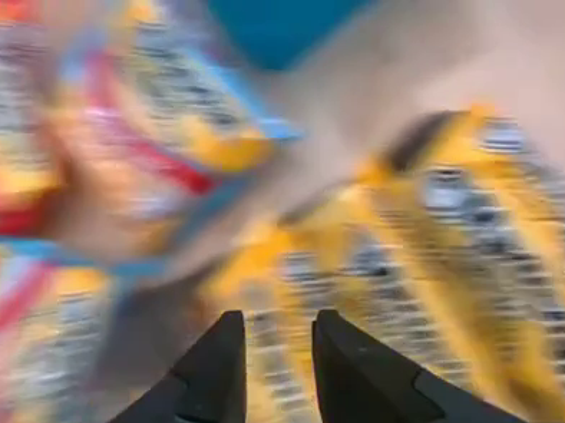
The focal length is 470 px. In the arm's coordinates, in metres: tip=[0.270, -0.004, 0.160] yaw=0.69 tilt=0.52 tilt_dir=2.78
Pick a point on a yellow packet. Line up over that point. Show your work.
Yellow packet: at (278, 380)
Going straight down, the gripper lands at: (340, 316)
Error right in the image: about -0.014 m
Error up in the image: about -0.020 m
Image right, in the arm's axes = (cos(yaw), sin(yaw)) = (cos(0.69), sin(0.69)) = (0.771, 0.637)
Image up, in the arm's axes = (-sin(yaw), cos(yaw)) = (-0.637, 0.771)
Move = error right * image right + error up * image up = -0.014 * (0.771, 0.637) + (-0.020) * (-0.637, 0.771) = (0.002, -0.024) m
Goal = tip + move = (0.270, -0.004) + (0.002, -0.024) = (0.272, -0.028) m
Distance to move = sqrt(0.002^2 + (-0.024)^2) = 0.024 m
Lined up already (within 0.02 m)? 0.024 >= 0.02, so no
